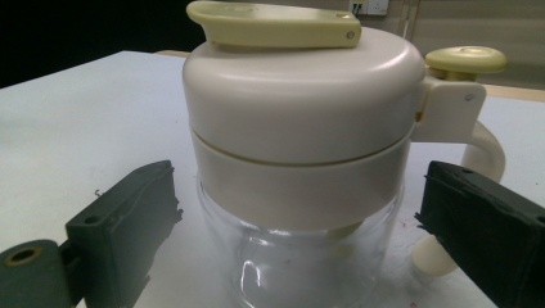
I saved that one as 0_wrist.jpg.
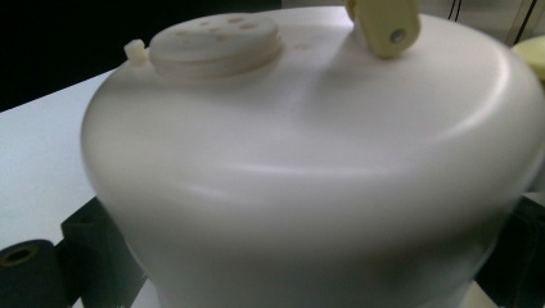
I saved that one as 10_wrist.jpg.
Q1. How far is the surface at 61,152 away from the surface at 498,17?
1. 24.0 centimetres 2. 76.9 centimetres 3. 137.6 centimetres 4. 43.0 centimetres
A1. 3.

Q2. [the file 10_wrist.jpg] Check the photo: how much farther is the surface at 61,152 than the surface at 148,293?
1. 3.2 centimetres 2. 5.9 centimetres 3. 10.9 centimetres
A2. 3.

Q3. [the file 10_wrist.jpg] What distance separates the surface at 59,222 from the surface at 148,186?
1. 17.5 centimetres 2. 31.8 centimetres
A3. 1.

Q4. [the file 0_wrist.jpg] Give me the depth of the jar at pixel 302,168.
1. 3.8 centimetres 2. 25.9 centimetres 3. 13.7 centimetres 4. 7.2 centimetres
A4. 4.

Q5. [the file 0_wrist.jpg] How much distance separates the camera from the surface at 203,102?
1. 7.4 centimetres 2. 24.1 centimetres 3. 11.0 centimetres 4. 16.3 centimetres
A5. 1.

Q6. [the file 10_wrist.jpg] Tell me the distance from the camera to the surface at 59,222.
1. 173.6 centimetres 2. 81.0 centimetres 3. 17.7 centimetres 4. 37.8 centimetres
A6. 3.

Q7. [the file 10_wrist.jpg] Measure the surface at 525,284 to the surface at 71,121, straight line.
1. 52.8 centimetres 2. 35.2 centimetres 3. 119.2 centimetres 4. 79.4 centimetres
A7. 2.

